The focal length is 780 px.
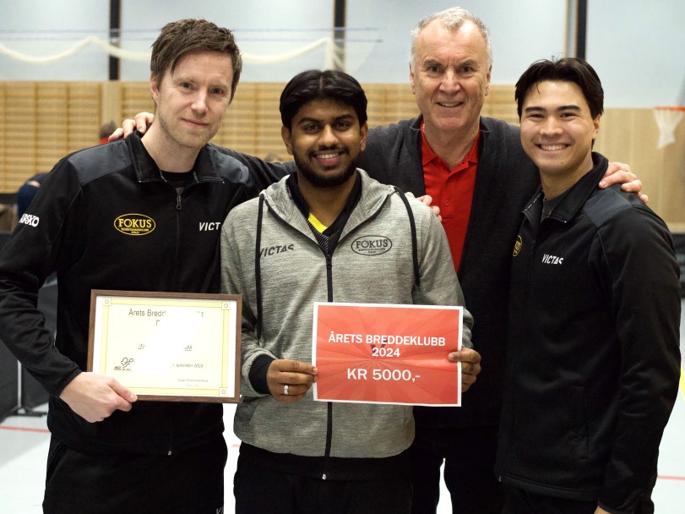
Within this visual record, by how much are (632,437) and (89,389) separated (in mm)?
1575

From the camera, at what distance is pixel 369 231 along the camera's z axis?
2381 mm

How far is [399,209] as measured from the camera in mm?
2435

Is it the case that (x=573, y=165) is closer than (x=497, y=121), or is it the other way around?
(x=573, y=165)

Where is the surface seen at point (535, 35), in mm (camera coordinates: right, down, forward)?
(3268, -3748, 13201)

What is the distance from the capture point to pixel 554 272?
7.73ft

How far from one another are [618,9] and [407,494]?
41.5 feet

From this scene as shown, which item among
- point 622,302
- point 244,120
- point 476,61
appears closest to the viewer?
point 622,302

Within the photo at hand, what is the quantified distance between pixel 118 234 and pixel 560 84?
4.86 ft

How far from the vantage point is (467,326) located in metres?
2.48

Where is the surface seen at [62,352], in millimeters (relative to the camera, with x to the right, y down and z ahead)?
(-951, 326, 2638)

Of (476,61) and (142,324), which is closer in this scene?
(142,324)

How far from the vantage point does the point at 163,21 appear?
1398cm

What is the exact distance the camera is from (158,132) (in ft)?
8.45

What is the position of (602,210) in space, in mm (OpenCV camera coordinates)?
(762, -137, 2281)

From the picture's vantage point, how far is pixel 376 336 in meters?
2.26

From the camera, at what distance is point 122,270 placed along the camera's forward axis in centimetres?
253

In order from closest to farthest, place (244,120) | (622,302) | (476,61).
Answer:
(622,302)
(476,61)
(244,120)

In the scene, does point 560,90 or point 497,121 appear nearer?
point 560,90

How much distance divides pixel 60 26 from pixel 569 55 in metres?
9.16

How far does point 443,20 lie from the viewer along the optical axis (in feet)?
9.11

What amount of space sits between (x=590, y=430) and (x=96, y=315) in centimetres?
152

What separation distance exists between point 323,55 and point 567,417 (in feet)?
35.1
